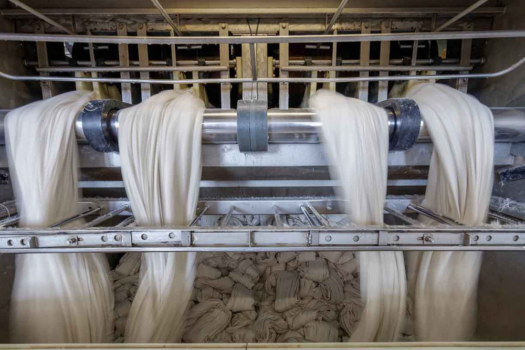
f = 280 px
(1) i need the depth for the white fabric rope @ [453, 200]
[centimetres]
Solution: Its depth is about 108.6 centimetres.
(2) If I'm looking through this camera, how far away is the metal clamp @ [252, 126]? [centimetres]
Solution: Its depth is about 106.7 centimetres.
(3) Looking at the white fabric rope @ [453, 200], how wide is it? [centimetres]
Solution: I'd say 24.2 centimetres.
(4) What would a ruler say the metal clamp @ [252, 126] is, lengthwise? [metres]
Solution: Estimated 0.196 metres.
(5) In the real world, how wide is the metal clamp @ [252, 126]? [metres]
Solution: Just about 0.119 metres.
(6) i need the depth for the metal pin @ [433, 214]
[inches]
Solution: Approximately 46.6 inches.
